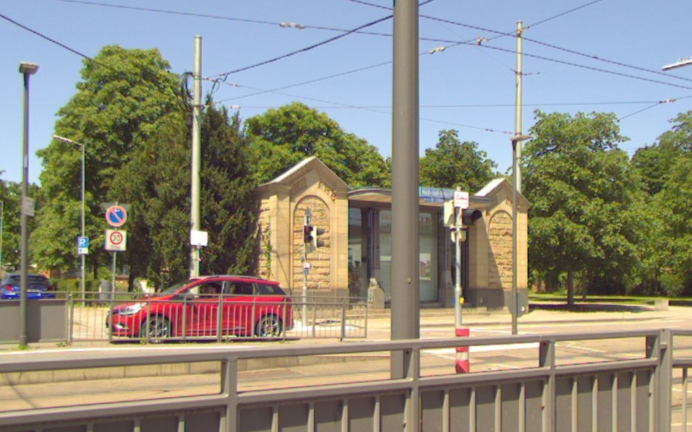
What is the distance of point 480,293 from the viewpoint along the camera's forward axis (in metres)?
28.8

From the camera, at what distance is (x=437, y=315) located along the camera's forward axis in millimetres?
24863

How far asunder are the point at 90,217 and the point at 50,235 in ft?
6.92

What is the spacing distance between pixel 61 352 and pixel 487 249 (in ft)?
71.4

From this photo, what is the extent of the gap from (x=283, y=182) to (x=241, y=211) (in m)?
2.70

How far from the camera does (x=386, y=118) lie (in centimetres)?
272

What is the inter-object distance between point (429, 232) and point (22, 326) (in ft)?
61.9

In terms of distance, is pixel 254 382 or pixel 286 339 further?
pixel 286 339

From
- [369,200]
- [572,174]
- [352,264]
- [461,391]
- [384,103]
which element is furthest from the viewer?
[572,174]

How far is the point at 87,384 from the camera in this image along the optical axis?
9265mm

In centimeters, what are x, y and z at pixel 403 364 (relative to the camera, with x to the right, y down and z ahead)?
(93, 237, 1172)

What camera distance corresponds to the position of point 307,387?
931 cm

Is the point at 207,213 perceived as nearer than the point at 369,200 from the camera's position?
Yes

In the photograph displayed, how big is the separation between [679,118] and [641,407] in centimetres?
5103

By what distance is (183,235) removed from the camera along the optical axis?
76.0ft

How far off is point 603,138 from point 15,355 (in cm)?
3139

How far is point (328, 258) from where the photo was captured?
25.1 meters

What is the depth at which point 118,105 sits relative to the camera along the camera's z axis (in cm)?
3698

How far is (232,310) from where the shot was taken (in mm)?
15576

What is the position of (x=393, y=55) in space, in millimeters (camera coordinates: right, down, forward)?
(175, -576, 2729)

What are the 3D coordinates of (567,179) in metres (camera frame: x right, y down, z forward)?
(10.83, -1.67, 35.48)

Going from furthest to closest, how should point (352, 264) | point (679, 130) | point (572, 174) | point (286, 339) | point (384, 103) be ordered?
point (679, 130) > point (572, 174) > point (352, 264) > point (286, 339) > point (384, 103)

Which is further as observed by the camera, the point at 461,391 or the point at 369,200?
the point at 369,200
